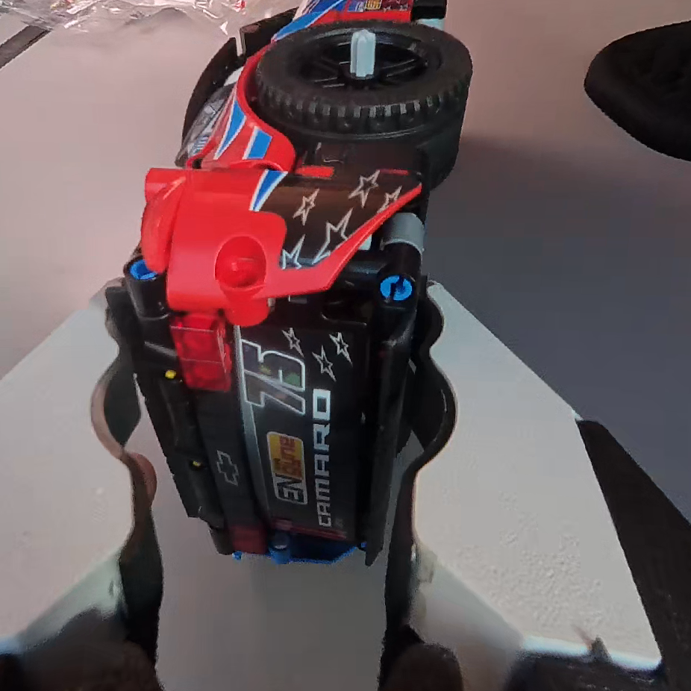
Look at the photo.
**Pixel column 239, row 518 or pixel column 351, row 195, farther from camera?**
The farther one is pixel column 239, row 518.

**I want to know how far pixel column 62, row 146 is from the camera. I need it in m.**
I'd say 0.362 m.

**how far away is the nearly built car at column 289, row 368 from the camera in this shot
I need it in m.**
The nearly built car at column 289, row 368 sits about 0.105 m away.

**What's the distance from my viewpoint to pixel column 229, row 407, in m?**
The depth is 0.113 m.

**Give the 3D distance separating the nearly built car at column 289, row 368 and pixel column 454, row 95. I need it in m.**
~0.060 m

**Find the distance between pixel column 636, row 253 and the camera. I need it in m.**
Looks like 0.276 m.

